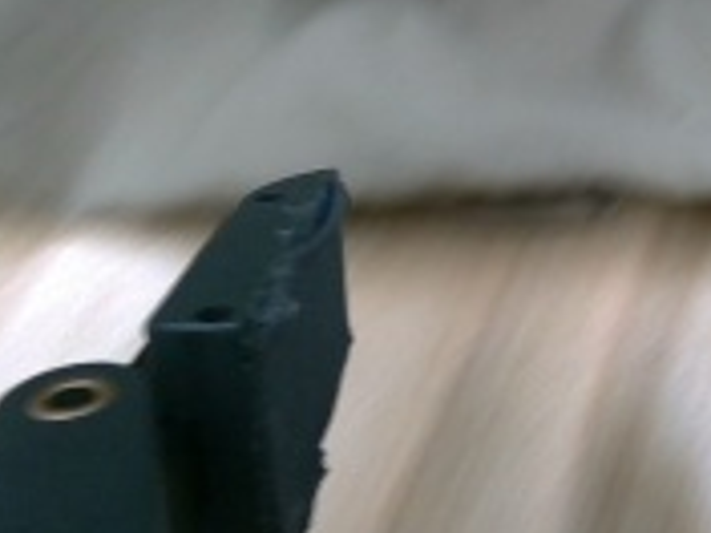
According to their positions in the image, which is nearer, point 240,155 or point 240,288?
point 240,288

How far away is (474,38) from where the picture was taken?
149 millimetres

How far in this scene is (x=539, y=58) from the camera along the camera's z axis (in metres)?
0.145

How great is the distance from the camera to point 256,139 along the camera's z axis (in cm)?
14.2

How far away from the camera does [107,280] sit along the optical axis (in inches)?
5.67

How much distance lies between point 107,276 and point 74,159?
0.062 feet

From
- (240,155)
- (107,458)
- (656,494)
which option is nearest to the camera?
(107,458)

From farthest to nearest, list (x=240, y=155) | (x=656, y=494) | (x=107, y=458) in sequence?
1. (x=240, y=155)
2. (x=656, y=494)
3. (x=107, y=458)

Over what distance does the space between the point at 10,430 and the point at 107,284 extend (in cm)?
7.2

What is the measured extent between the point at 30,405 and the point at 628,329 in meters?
0.088

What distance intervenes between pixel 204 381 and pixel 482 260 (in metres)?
0.071

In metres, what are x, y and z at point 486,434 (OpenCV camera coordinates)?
(0.019, 0.024, 0.127)

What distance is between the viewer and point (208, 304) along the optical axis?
7.9cm

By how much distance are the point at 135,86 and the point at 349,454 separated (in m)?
0.070

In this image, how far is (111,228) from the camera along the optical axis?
146 mm

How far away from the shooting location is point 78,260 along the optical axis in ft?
0.480

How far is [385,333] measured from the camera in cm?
13.6

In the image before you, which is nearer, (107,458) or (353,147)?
(107,458)

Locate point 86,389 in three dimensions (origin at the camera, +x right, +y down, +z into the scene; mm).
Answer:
(-22, 10, 79)

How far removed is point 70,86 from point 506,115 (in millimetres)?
71

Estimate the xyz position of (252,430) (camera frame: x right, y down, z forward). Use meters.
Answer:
(-0.008, 0.014, 0.078)

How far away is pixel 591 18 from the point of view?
14.8cm
